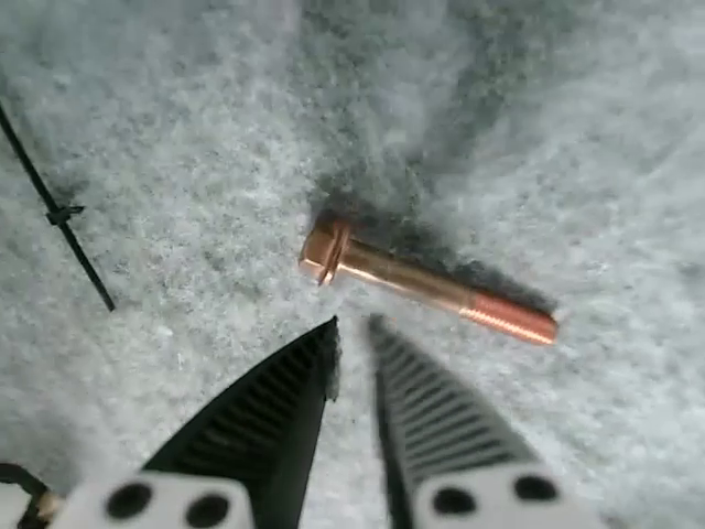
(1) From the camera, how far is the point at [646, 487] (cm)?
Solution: Roughly 17.6cm from the viewpoint.
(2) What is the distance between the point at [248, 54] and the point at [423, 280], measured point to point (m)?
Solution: Roughly 0.075m in a straight line.
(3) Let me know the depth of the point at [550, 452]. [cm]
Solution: I'd say 17.3cm.
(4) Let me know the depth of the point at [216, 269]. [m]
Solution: Estimated at 0.154m.
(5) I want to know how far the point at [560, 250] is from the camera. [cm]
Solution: Around 13.6cm.
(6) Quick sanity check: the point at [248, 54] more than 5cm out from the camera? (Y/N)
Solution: Y
